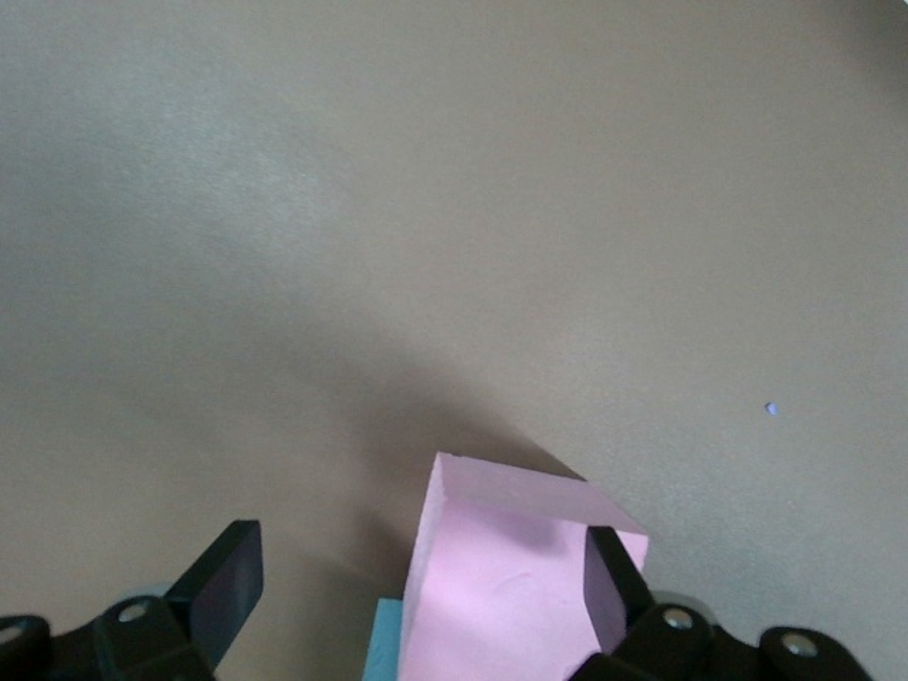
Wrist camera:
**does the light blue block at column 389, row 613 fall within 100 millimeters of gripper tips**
yes

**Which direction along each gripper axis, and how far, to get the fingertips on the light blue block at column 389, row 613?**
The TCP reaches the light blue block at column 389, row 613 after a tool-frame translation of 16 millimeters to the left, 43 millimeters down and 41 millimeters forward.

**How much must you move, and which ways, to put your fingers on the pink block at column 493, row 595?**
Move 20 millimeters to the right, 9 millimeters down and 7 millimeters back.

